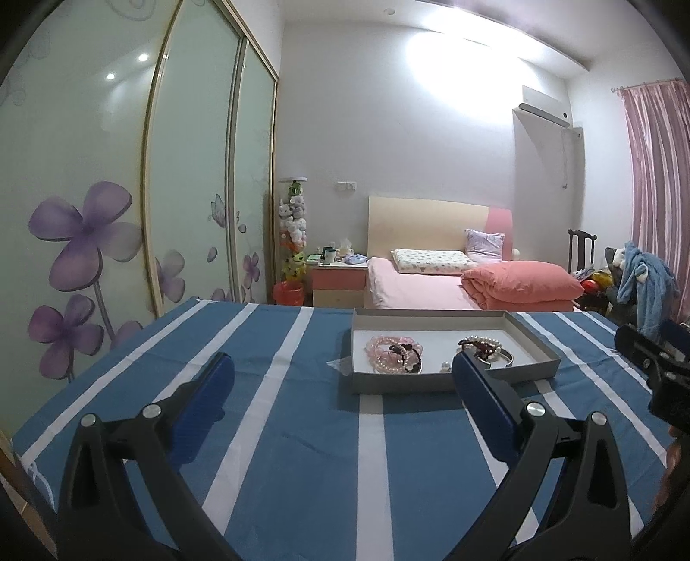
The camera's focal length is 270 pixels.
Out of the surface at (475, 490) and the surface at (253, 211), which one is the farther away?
surface at (253, 211)
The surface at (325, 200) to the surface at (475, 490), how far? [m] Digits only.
2.38
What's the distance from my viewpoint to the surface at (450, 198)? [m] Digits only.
2.29
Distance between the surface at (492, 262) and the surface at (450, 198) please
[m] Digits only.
0.72
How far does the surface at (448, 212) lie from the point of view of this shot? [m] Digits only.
2.26
